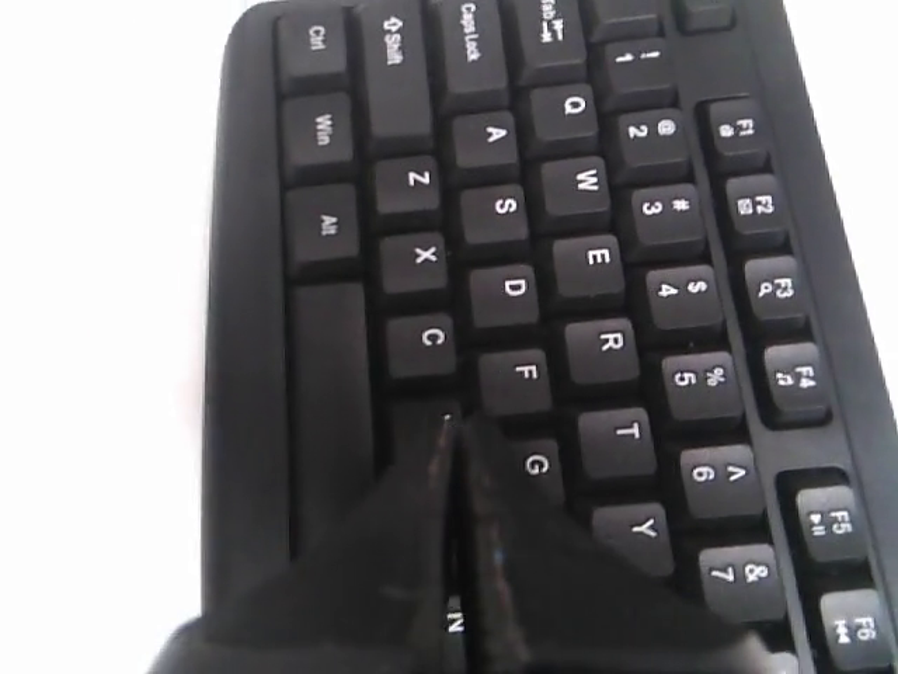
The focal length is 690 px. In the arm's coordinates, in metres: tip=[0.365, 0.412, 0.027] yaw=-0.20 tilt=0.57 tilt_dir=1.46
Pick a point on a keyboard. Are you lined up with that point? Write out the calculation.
Keyboard: pixel (505, 211)
Spot straight below the gripper: (458, 496)
Offset right in the image: about 0.010 m
Offset up in the image: about 0.062 m
Image right, in the arm's axes = (cos(yaw), sin(yaw)) = (cos(-0.20), sin(-0.20)) = (0.980, -0.199)
Image up, in the arm's axes = (-sin(yaw), cos(yaw)) = (0.199, 0.980)
Move = offset right * image right + offset up * image up = 0.010 * (0.980, -0.199) + 0.062 * (0.199, 0.980) = (0.022, 0.059) m
Goal = tip + move = (0.365, 0.412) + (0.022, 0.059) = (0.387, 0.471) m
Distance to move = sqrt(0.022^2 + 0.059^2) = 0.063 m
Lined up (within 0.02 m)? 0.063 >= 0.02, so no
